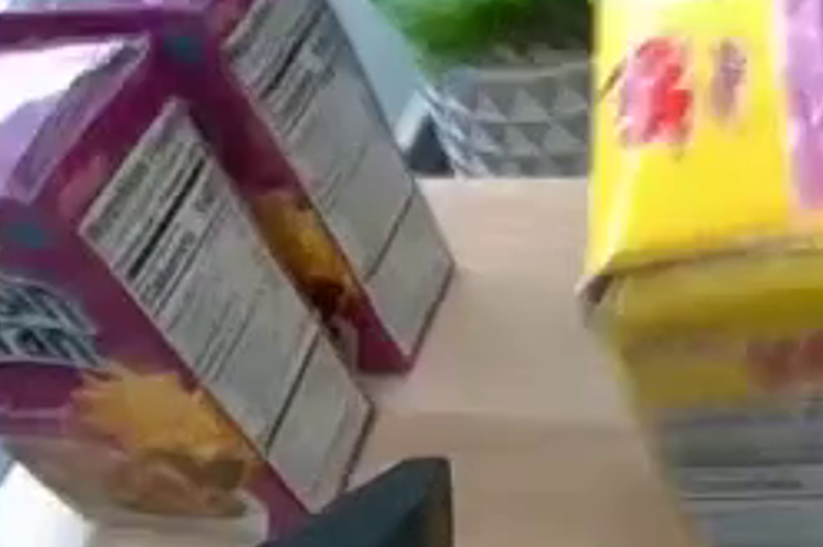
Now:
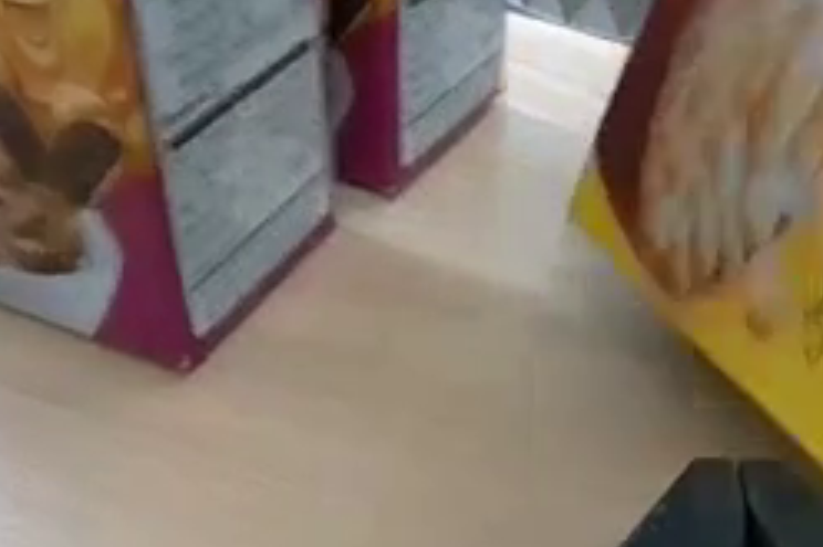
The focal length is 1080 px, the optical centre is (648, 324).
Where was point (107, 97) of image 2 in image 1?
[226, 444]
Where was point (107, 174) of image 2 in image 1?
[241, 476]
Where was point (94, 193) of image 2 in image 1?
[238, 484]
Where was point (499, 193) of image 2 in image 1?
[472, 344]
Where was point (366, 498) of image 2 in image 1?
out of view
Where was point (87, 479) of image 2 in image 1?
out of view
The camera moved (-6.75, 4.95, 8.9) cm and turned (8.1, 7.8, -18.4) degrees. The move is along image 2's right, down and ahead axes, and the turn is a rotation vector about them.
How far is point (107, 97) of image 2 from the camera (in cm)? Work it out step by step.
Same point in image 1: (226, 444)
Lens distortion: small
Without the rotation = (226, 444) rotated by (-8.1, -7.8, 18.4) degrees = (-5, 435)
Parallax in y = 435 - 97 = 338 px
Pixels from centre = 435 - 324 = 111 px
Depth = (focal length * move down - pixels from centre * move ahead) / parallax = (1080 * 4.95 - 111 * 8.9) / 338 = (5346 - 987.9) / 338 = 4358.1 / 338 = 12.9 cm
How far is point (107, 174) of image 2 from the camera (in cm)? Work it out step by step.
Same point in image 1: (241, 476)
Lens distortion: small
Without the rotation = (241, 476) rotated by (-8.1, -7.8, 18.4) degrees = (-3, 473)
Parallax in y = 473 - 174 = 299 px
Pixels from centre = 473 - 324 = 149 px
Depth = (focal length * move down - pixels from centre * move ahead) / parallax = (1080 * 4.95 - 149 * 8.9) / 299 = (5346 - 1326.1) / 299 = 4019.9 / 299 = 13.4 cm
